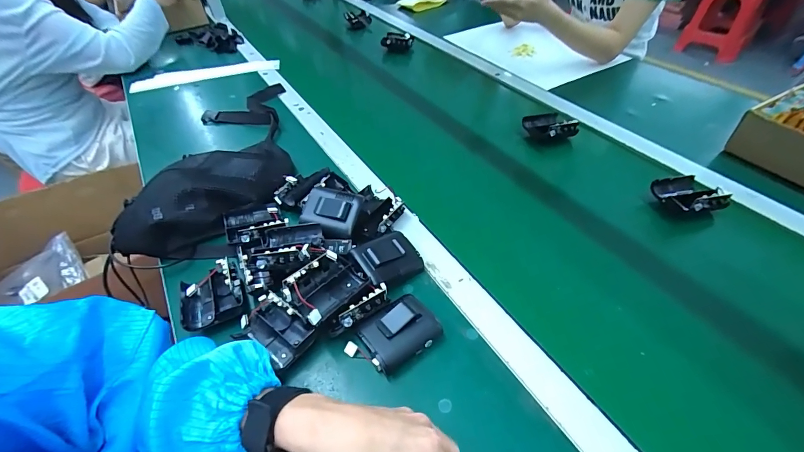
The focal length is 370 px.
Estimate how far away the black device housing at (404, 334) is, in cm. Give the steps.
Edge pixels: (368, 354), (431, 311)
Actual size ≈ 8.4 cm
Apparent size = √((431 - 368)² + (354 - 311)²) = 76 px
Depth = focal length · actual size / apparent size = 370 · 8.4 / 76 = 40.9 cm
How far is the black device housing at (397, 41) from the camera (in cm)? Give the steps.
Edge pixels: (380, 42), (413, 43)
Actual size ≈ 8.8 cm
Apparent size = √((413 - 380)² + (43 - 42)²) = 33 px
Depth = focal length · actual size / apparent size = 370 · 8.8 / 33 = 98.7 cm
